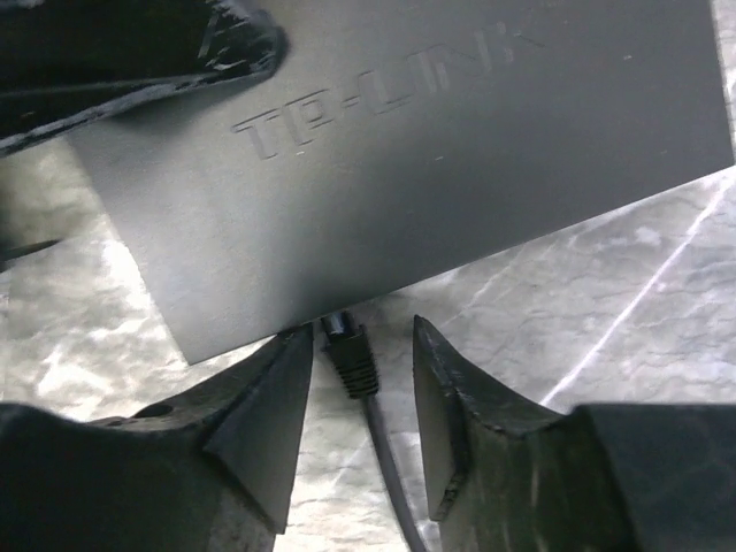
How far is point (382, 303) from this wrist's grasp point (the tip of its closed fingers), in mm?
11

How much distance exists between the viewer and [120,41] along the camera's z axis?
0.083 metres

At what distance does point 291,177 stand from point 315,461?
0.106 metres

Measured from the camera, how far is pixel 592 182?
11.7 cm

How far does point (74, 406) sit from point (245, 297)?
89 millimetres

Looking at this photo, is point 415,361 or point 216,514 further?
point 415,361

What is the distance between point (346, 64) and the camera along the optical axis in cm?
10.9

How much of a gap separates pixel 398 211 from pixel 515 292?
5.7 centimetres

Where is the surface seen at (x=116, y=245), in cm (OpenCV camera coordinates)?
(-8.3, -0.9, 14.4)

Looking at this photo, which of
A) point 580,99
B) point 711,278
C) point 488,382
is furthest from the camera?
point 711,278

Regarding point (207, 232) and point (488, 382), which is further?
point (207, 232)

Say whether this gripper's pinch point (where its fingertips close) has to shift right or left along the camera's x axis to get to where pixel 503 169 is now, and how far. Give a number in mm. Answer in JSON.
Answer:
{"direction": "right", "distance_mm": 38}

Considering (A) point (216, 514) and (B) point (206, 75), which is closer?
(A) point (216, 514)

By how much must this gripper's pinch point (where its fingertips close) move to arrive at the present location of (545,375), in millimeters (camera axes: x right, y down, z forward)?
(65, 18, 9)

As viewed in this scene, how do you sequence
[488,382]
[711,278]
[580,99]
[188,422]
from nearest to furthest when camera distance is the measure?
[188,422]
[488,382]
[580,99]
[711,278]

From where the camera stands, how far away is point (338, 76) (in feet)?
0.358

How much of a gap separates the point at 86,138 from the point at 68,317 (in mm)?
70

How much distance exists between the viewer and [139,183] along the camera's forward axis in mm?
113

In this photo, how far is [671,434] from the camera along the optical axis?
0.106 ft

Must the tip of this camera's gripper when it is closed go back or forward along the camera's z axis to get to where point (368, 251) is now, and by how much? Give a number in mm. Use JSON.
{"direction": "back", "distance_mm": 30}

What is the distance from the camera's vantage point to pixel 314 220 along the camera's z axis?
11.7 cm

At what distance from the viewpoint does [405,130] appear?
11.3cm

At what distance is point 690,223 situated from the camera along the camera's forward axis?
14.6 cm

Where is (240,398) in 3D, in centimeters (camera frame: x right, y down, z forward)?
(-2.4, 2.3, 8.1)

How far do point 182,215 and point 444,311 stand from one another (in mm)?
86

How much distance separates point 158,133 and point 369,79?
2.11 inches

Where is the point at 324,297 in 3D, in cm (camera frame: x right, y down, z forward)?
(-1.4, 0.6, 12.2)
